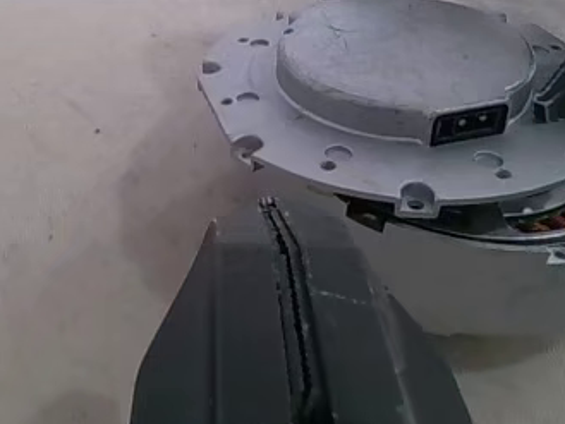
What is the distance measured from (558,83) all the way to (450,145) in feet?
0.09

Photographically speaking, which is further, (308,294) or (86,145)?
(86,145)

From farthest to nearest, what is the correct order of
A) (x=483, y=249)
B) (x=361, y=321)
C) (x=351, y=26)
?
1. (x=351, y=26)
2. (x=483, y=249)
3. (x=361, y=321)

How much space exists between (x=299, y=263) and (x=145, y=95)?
14.1 centimetres

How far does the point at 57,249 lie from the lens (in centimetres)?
16.2

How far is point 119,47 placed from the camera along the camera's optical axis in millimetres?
218

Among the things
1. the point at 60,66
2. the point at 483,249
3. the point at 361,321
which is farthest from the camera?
the point at 60,66

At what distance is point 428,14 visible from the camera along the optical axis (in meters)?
0.17

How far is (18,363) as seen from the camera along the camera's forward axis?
5.54 inches

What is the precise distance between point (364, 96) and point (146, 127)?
0.252 feet

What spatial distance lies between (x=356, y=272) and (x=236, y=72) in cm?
9.3

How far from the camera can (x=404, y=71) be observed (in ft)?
0.49

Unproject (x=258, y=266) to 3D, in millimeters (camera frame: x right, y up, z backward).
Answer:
(-3, -6, -75)

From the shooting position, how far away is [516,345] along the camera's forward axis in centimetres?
15.9

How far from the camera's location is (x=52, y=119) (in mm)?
192

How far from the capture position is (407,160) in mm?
137

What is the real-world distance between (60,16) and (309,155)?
13.4cm

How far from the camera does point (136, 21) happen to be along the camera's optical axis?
22.8 cm

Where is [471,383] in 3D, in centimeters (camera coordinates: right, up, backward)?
(4.0, -3.6, -15.2)

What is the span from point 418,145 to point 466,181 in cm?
1.3

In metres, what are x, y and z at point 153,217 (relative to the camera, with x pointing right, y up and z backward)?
(-0.033, -0.001, -0.172)

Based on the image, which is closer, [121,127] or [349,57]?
[349,57]

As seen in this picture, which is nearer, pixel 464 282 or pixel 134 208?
pixel 464 282
